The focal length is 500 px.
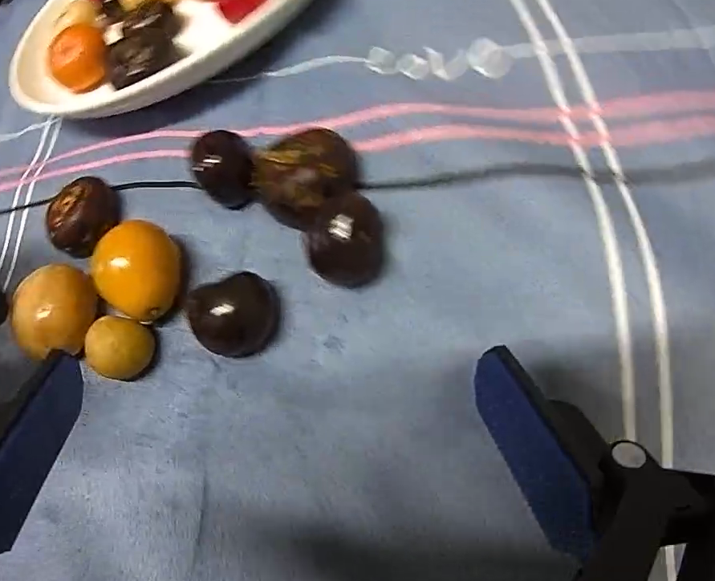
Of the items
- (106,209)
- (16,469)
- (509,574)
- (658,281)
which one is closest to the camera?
(16,469)

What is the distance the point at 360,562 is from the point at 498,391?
0.255ft

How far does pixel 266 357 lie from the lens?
18.0cm

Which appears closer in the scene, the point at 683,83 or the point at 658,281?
the point at 658,281

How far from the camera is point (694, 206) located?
6.11 inches

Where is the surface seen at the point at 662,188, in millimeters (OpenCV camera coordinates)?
(119, -33, 161)

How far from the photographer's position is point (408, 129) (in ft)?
0.66

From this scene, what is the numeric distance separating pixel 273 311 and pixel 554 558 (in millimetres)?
130

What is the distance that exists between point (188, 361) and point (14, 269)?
5.47 inches

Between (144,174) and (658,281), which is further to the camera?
(144,174)

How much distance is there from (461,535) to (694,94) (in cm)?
19.7

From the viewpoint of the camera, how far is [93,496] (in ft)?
0.55

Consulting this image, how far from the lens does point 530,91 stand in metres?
0.19

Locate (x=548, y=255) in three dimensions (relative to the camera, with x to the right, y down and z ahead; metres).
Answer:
(0.068, -0.010, 0.167)

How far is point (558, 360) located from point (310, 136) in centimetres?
12.9

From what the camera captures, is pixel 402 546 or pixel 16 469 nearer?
pixel 16 469

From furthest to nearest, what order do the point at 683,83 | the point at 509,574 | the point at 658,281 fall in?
the point at 683,83
the point at 658,281
the point at 509,574

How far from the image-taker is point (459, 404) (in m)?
0.16

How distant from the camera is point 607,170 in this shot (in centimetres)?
17.1

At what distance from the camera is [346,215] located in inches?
6.72

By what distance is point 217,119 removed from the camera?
0.23 m

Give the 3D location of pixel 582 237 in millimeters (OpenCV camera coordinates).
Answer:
(82, -16, 164)

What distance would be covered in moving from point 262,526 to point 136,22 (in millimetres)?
281
